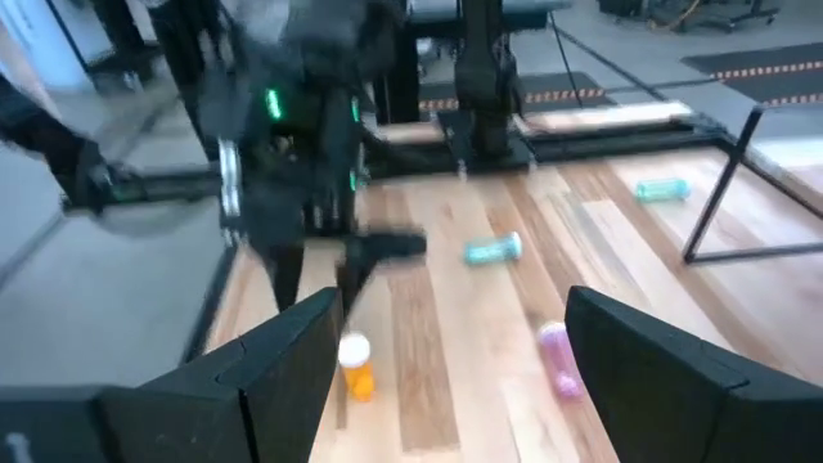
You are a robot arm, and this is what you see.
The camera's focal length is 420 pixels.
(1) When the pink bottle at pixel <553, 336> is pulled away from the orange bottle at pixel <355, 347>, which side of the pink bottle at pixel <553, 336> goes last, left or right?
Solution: left
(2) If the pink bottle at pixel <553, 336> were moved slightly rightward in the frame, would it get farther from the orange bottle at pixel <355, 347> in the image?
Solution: yes
